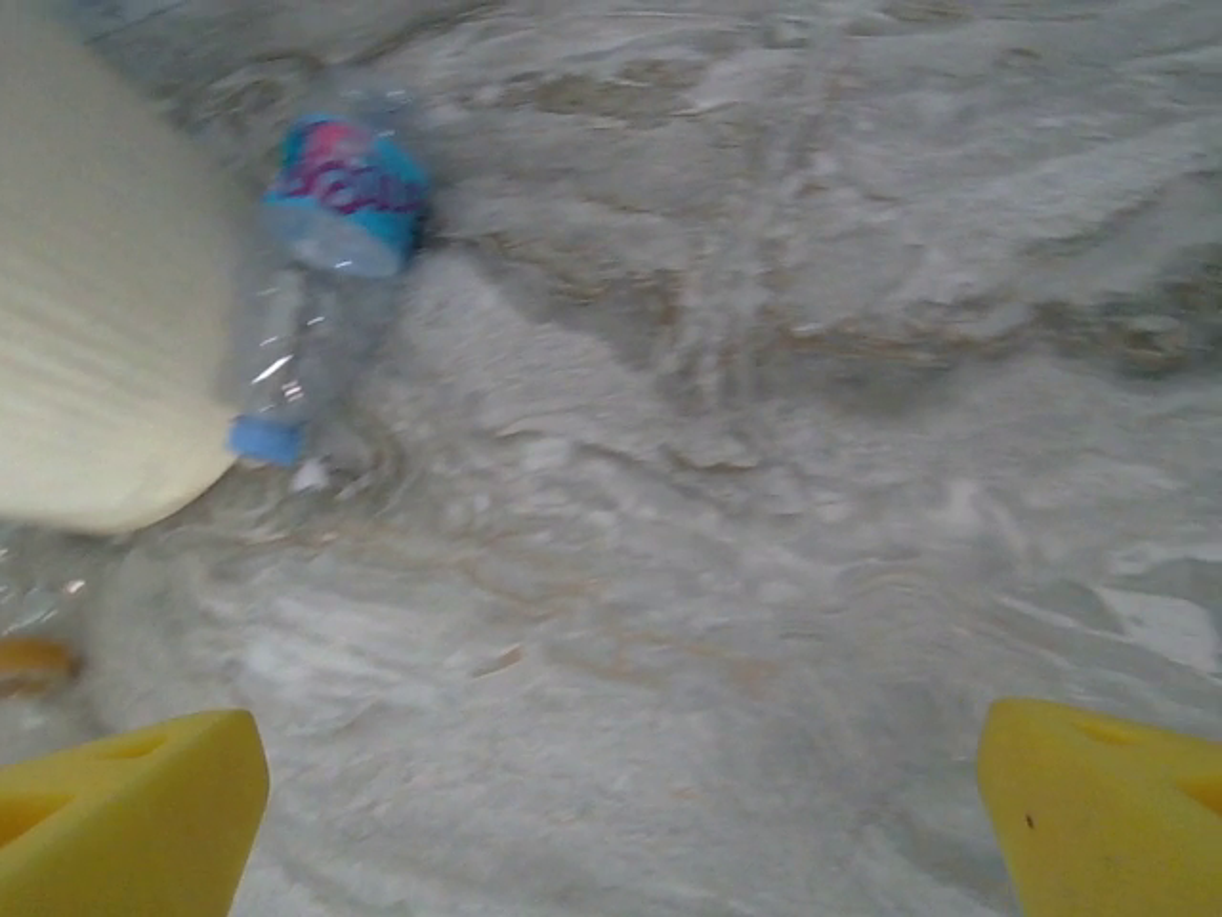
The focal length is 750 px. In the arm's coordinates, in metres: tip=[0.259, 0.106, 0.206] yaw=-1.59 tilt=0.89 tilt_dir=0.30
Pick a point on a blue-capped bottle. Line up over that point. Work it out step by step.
Blue-capped bottle: at (346, 201)
Spot straight below the gripper: (822, 750)
Error right in the picture ≈ -0.179 m
Error up in the picture ≈ 0.242 m
Picture right, in the arm's axes = (cos(yaw), sin(yaw)) = (cos(-1.59), sin(-1.59)) = (-0.019, -1.000)
Picture up, in the arm's axes = (-sin(yaw), cos(yaw)) = (1.000, -0.019)
Move = error right × picture right + error up × picture up = -0.179 × (-0.019, -1.000) + 0.242 × (1.000, -0.019) = (0.245, 0.174) m
Target = tip + move = (0.259, 0.106) + (0.245, 0.174) = (0.504, 0.280) m
Distance to move = √(0.245² + 0.174²) = 0.301 m
Already lined up (within 0.02 m)? 0.301 ≥ 0.02, so no
